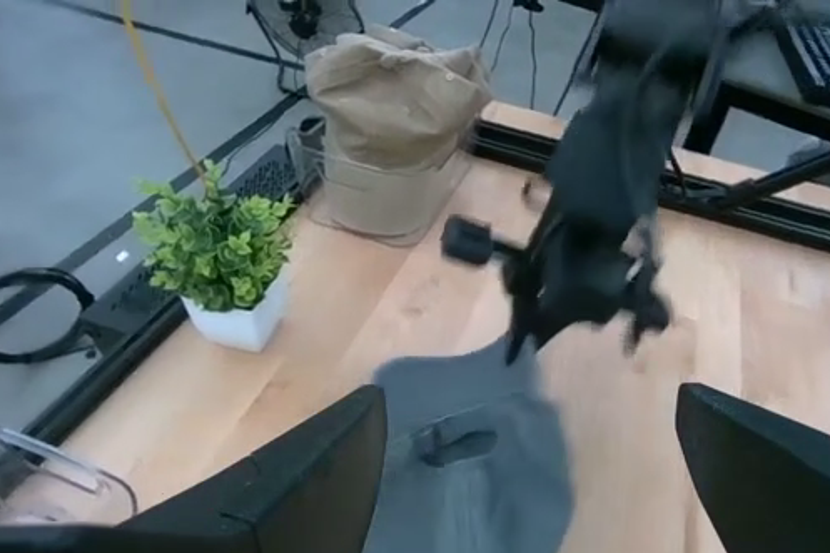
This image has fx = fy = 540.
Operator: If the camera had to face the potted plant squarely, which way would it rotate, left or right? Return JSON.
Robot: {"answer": "left"}
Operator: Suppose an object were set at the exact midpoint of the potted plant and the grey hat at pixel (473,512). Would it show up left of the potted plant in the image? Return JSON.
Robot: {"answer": "no"}
